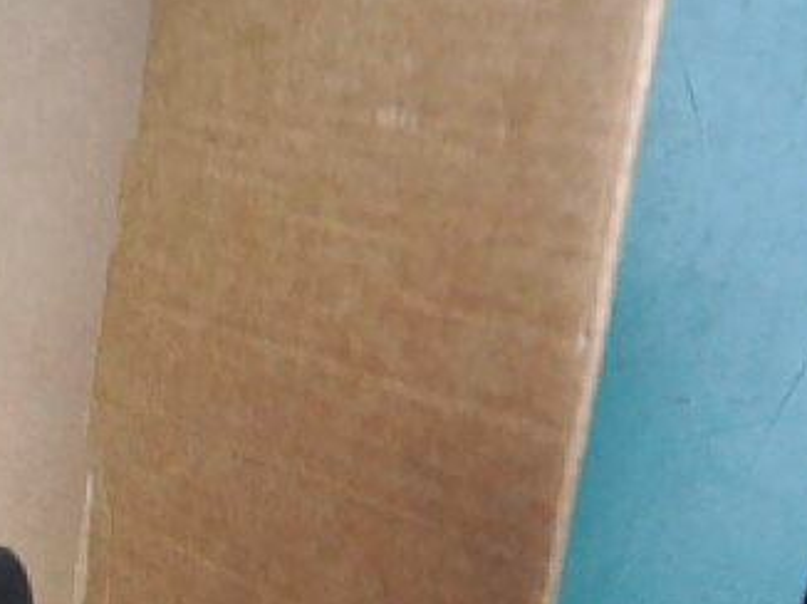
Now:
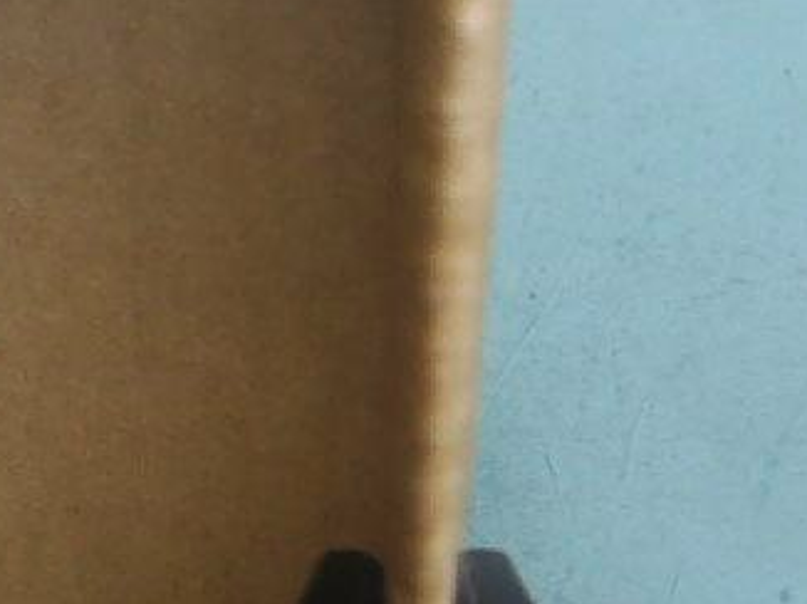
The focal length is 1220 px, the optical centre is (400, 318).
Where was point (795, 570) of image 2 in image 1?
out of view
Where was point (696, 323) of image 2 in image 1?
out of view
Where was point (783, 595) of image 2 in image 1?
out of view
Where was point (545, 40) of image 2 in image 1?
out of view
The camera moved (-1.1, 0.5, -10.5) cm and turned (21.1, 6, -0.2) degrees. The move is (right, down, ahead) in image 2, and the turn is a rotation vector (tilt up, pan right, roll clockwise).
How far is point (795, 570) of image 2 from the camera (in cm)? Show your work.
Match in image 1: out of view, so can't triangulate
Depth by eye ≈ 36.7 cm
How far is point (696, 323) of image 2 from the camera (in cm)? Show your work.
Match in image 1: out of view, so can't triangulate
Depth by eye ≈ 38.8 cm
